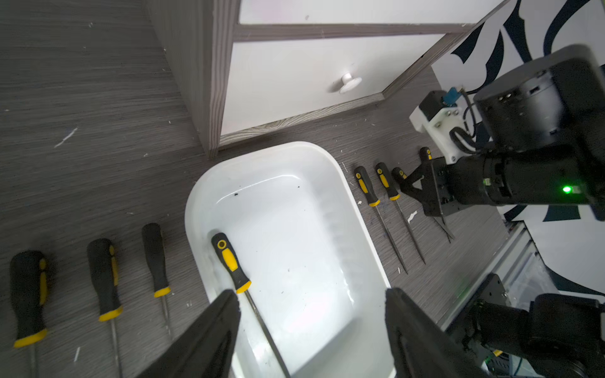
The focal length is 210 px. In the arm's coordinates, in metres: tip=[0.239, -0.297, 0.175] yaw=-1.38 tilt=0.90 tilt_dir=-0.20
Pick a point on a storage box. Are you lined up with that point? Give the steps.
Storage box: pixel (294, 222)
Where the gripper would land if lowered straight down: (247, 280)
Offset right in the image ~ 0.054 m
Offset up in the image ~ 0.060 m
Image right, in the arm's axes = (cos(yaw), sin(yaw)) = (cos(-1.38), sin(-1.38)) = (0.190, -0.982)
Image up, in the arm's axes = (-sin(yaw), cos(yaw)) = (0.982, 0.190)
Move = offset right * image right + offset up * image up = 0.054 * (0.190, -0.982) + 0.060 * (0.982, 0.190) = (0.069, -0.042) m
New position = tip + move = (0.239, -0.297) + (0.069, -0.042) = (0.308, -0.339) m
Length of the move = sqrt(0.069**2 + (-0.042)**2) = 0.081 m
Lined up (within 0.02 m)? 0.081 >= 0.02, so no
